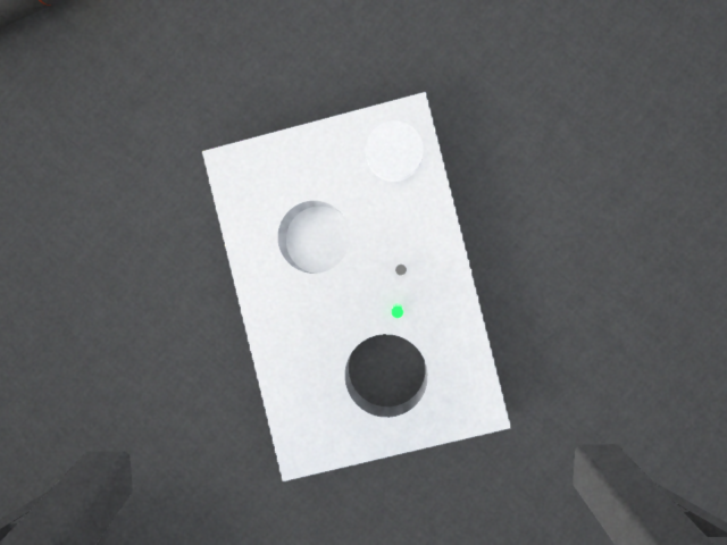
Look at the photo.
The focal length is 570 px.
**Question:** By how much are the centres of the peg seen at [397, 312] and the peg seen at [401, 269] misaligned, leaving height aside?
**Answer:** 2.5cm.

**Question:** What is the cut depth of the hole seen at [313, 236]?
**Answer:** 2.8cm.

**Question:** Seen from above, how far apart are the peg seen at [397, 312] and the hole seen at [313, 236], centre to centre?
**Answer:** 6.9cm.

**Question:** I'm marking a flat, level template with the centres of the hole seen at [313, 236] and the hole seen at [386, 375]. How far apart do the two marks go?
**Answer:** 9.8cm.

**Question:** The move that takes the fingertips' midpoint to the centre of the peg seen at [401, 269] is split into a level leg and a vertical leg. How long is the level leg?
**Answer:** 4.5cm.

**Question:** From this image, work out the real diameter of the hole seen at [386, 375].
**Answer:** 5.2cm.

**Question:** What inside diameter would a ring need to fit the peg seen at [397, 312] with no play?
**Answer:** 0.7cm.

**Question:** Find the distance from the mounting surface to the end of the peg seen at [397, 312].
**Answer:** 3.2cm.

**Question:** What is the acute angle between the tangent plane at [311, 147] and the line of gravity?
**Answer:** 90 degrees.

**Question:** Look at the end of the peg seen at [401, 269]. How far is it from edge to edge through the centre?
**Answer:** 0.7cm.

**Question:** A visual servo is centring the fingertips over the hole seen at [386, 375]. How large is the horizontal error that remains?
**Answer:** 2.2cm.

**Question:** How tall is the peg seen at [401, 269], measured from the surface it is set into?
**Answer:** 1.0cm.

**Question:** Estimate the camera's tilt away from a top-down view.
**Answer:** 3 degrees.

